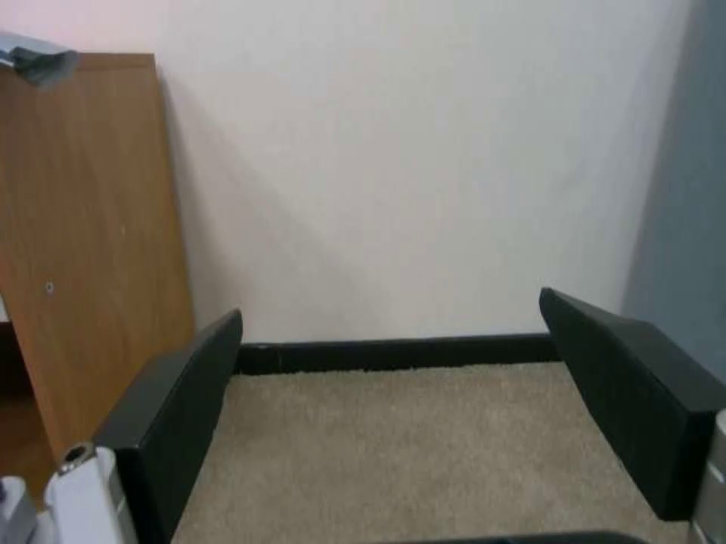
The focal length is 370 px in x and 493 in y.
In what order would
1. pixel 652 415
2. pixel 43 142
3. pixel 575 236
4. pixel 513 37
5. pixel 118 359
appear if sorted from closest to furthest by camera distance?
1. pixel 652 415
2. pixel 43 142
3. pixel 118 359
4. pixel 513 37
5. pixel 575 236

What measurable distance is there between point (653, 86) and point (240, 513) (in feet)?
2.764

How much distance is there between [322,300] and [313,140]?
22.8 cm

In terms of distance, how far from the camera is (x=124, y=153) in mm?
469

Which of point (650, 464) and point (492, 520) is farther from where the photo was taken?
point (492, 520)

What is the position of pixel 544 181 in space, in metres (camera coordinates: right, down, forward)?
(0.331, -0.125, 0.661)

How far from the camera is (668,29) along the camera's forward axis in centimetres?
59.0

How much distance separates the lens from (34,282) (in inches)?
12.96

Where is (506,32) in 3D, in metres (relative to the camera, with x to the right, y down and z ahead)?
(0.230, -0.287, 0.578)

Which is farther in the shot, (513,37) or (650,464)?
(513,37)

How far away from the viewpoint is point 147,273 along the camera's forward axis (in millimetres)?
528

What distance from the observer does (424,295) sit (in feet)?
2.368

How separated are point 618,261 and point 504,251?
241mm

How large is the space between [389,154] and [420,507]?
0.425 m

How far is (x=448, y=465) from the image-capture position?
23.88 inches

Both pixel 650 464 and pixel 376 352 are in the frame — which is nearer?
pixel 650 464

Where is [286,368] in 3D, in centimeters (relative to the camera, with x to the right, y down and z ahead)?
(-15.2, 14.6, 75.5)

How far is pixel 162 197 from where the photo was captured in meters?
0.570

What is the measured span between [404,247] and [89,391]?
0.492 m

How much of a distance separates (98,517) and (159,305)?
56.5 cm

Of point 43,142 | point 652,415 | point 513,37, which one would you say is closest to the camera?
point 652,415

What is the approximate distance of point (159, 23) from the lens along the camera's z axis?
0.547 meters

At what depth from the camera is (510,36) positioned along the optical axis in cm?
58.0
